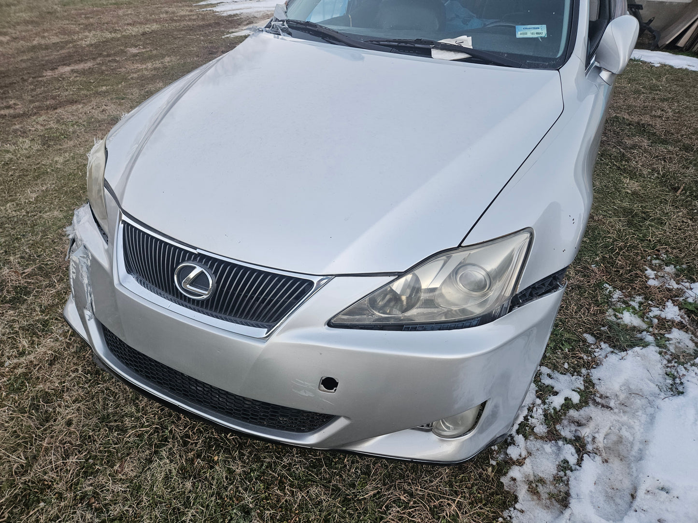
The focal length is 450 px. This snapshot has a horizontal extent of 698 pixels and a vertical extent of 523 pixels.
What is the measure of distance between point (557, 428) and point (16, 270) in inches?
109

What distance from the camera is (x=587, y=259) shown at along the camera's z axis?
2.58m

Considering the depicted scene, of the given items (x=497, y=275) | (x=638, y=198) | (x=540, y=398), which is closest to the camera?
(x=497, y=275)

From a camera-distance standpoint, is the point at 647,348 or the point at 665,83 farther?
the point at 665,83

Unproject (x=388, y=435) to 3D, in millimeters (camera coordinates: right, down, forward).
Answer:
(110, 492, 1279)

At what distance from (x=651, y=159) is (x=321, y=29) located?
2959mm

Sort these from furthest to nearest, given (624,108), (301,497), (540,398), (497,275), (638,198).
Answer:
(624,108) → (638,198) → (540,398) → (301,497) → (497,275)

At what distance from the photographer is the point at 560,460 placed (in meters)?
1.59

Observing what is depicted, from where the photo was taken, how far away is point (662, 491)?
147cm

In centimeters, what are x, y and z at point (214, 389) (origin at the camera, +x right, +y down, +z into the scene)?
(-40, 38, 134)

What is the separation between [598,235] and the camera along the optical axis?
9.07 feet

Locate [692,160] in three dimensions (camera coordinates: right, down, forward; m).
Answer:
(2.73, -0.80, 3.61)

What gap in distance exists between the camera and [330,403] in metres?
1.19

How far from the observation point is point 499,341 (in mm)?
1182

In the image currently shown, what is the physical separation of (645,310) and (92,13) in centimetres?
1244

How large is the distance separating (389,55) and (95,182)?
126 cm

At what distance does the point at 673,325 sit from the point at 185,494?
2219 mm

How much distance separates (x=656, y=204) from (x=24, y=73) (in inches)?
291

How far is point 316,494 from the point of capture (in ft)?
4.96

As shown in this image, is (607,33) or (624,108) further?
(624,108)

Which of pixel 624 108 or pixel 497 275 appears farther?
pixel 624 108

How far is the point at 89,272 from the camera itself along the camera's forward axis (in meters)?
1.47

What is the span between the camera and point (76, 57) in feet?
22.2
